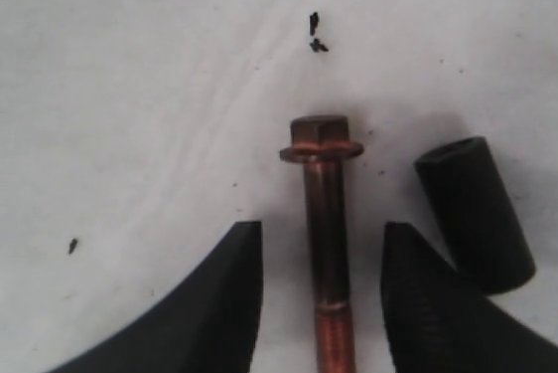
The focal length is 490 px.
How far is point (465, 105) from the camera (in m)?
0.13
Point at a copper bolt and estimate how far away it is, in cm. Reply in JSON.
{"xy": [326, 238], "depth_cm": 11.5}
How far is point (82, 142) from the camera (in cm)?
13.1
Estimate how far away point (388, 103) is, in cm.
12.8
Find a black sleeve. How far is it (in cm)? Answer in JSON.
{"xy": [476, 212], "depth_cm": 11.1}
